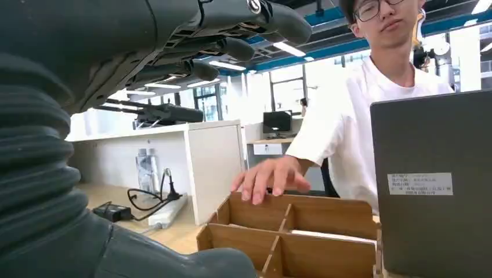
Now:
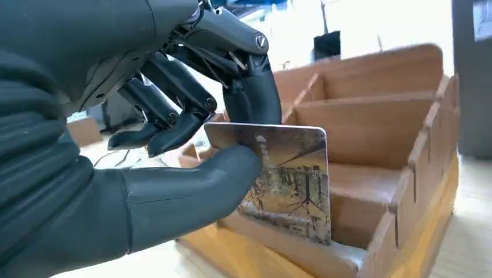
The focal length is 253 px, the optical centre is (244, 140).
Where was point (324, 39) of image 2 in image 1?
[272, 114]
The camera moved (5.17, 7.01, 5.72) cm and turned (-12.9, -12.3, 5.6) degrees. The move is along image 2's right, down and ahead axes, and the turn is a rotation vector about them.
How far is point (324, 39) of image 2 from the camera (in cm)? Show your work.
Match in image 1: (272, 114)
Lens distortion: small
Corrected for the turn = (272, 114) rotated by (12.9, 12.3, -5.6) degrees = (326, 45)
Parallax in y = 45 - 39 = 6 px, too small to triangulate
Depth: about 282.0 cm
